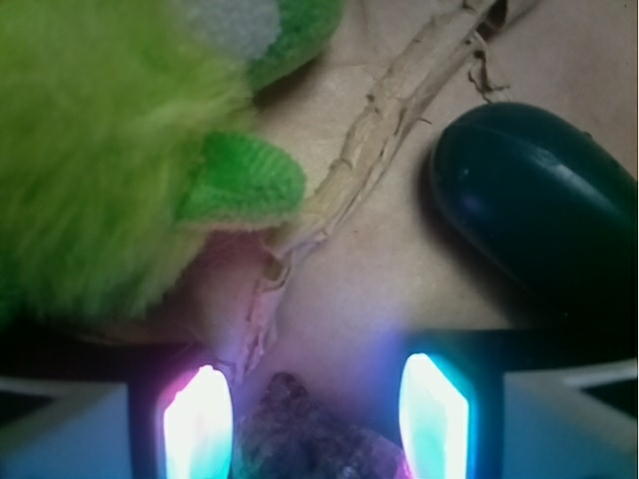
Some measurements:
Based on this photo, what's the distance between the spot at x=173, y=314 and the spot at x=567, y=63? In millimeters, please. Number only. 94
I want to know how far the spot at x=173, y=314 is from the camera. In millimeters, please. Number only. 59
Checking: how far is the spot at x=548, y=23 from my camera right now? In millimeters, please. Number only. 61
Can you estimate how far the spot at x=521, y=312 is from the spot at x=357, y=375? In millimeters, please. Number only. 36
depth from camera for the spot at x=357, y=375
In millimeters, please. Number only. 63
